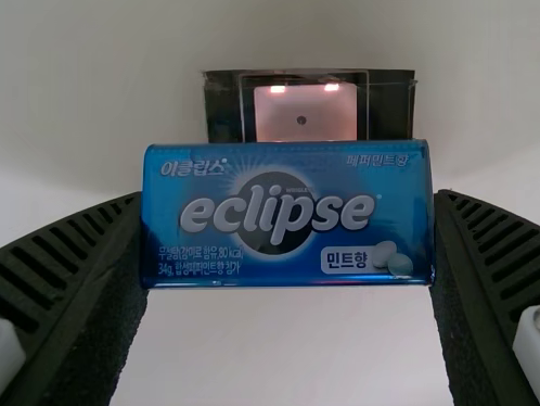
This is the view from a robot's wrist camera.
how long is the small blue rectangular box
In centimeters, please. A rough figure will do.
7
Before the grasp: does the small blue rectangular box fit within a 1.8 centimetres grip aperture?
No.
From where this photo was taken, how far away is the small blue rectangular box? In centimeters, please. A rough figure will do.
10
